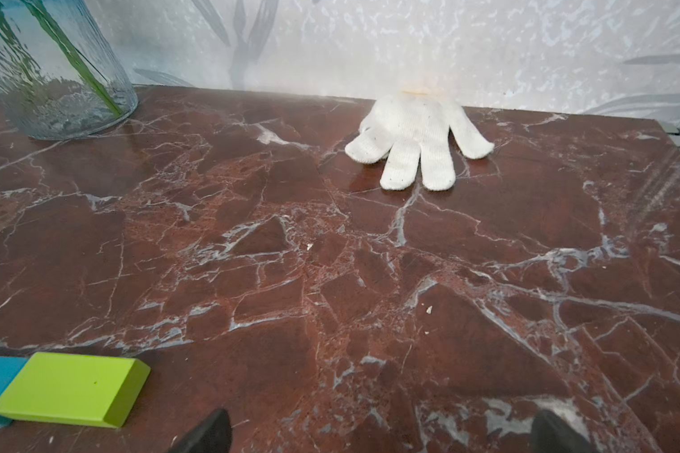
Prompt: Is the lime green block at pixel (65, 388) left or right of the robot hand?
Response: Left, judging by the image.

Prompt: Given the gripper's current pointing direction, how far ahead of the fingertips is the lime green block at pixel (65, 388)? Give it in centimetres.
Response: 4.8 centimetres from the fingertips.

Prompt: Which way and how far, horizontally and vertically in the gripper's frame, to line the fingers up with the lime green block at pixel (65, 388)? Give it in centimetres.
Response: It's 16.7 centimetres to the left and 4.5 centimetres down in the gripper's frame.

